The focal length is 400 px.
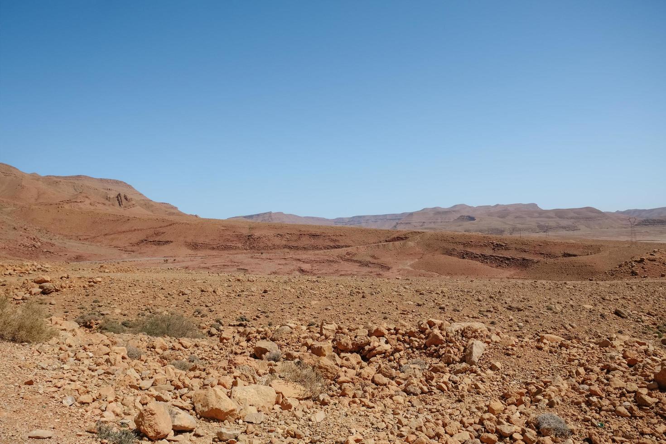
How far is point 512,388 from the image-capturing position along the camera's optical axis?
5.86 metres

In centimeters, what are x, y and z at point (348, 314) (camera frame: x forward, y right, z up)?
(1087, 42, -250)

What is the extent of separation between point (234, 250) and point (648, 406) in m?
39.0

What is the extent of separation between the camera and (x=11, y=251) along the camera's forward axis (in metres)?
28.6

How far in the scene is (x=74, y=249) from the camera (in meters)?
35.2

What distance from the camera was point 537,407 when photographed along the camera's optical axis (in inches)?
210

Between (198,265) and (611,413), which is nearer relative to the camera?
(611,413)

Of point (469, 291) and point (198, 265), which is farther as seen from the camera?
point (198, 265)

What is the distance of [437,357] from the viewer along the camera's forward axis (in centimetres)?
762

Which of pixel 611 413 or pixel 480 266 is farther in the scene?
pixel 480 266

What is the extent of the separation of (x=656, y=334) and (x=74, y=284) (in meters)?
15.6

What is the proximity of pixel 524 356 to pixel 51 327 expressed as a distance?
337 inches

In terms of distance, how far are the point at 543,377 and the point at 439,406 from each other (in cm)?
181

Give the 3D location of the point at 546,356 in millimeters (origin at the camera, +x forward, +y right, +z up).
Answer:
(6898, 3667, -2311)

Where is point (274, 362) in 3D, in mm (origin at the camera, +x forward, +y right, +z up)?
(7590, -1102, -2654)

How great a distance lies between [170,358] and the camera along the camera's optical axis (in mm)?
7297

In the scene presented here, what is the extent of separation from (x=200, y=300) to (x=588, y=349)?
973 cm

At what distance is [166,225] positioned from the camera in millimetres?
46938

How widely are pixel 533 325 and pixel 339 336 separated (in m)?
4.84

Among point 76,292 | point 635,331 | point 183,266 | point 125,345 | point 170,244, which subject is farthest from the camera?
point 170,244

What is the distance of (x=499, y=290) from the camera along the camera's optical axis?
13.9 m

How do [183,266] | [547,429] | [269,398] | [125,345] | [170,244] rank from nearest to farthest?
[547,429], [269,398], [125,345], [183,266], [170,244]

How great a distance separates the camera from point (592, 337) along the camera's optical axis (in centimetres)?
871
